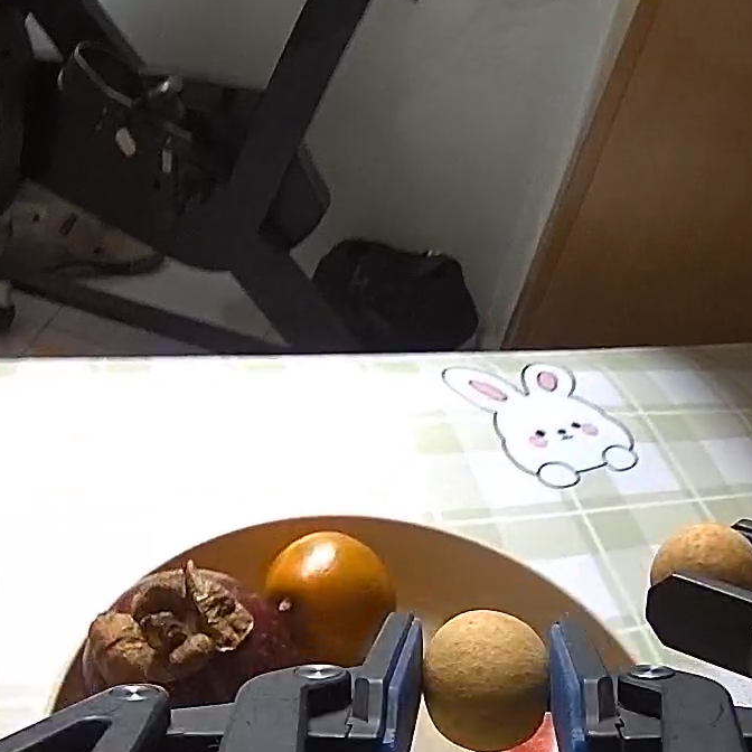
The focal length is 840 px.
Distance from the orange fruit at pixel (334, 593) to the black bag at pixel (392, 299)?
Just about 92.6cm.
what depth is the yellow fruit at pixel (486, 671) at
Close to 14.3cm.
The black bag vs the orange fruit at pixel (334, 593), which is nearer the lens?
The orange fruit is closer to the camera.
